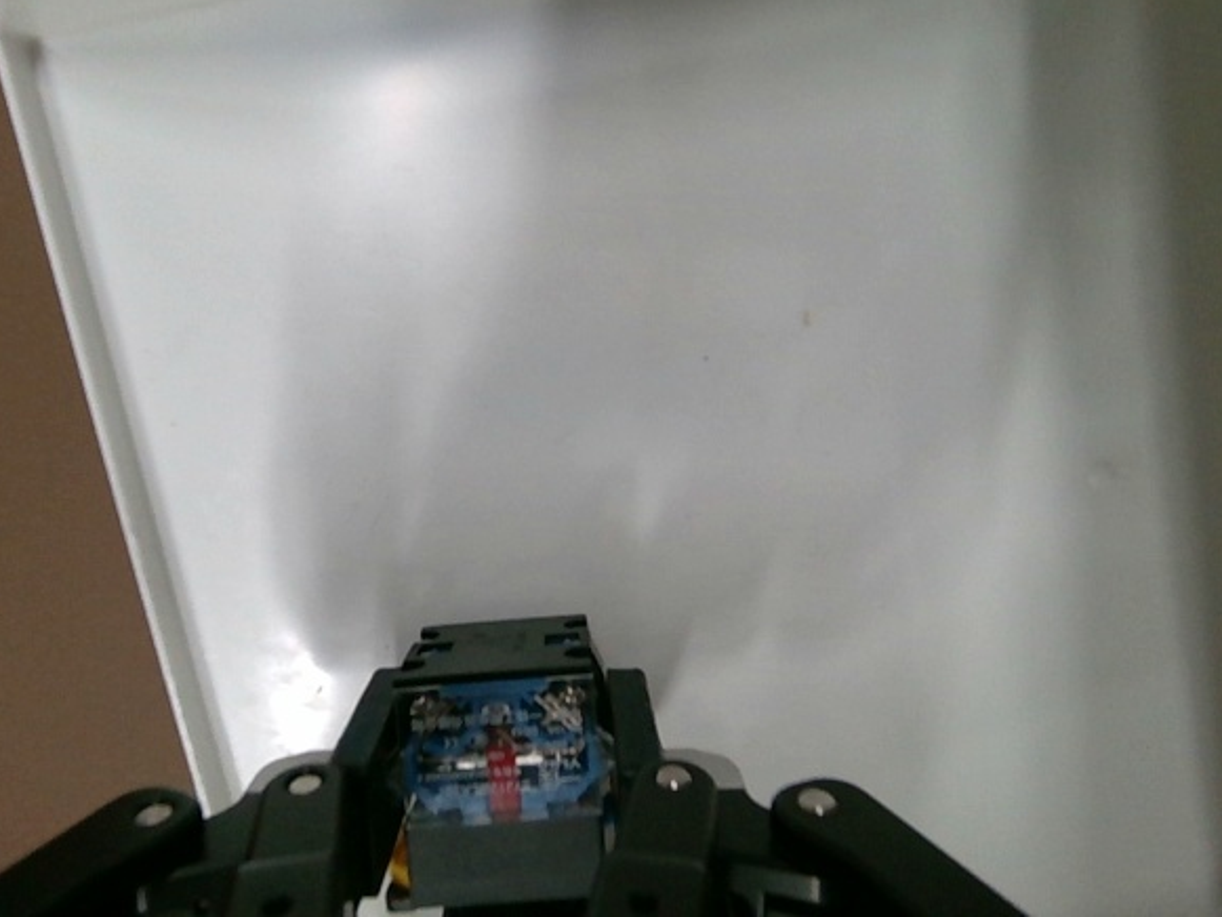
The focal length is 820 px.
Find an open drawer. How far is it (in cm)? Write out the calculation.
Pixel: (579, 263)
Endpoints: (93, 412), (1166, 412)
Apparent size = 1166 − 93 = 1073 px
Real size ≈ 23.4 cm
Distance from the camera = focal length × real size ÷ apparent size = 820 × 23.4 ÷ 1073 = 17.9 cm
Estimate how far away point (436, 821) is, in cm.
12.5
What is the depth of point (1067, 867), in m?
0.193
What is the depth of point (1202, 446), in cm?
17.4
